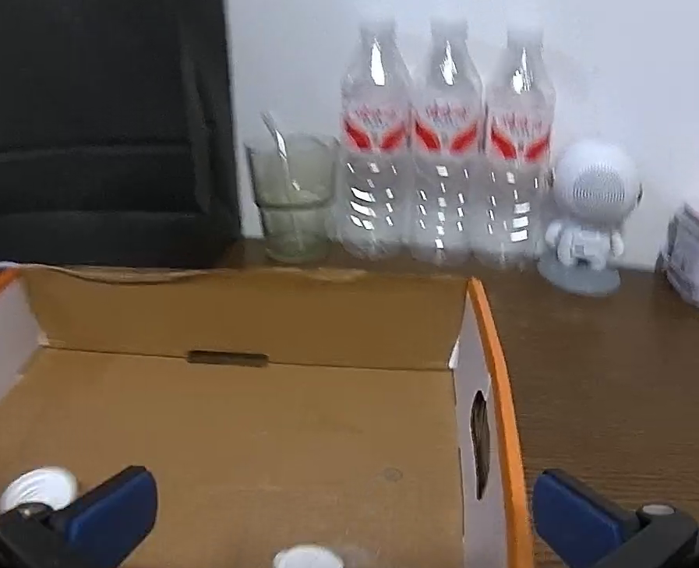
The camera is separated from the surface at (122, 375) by 38.1 cm.
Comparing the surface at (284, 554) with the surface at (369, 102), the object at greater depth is the surface at (369, 102).
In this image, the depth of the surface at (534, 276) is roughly 52.8 cm.
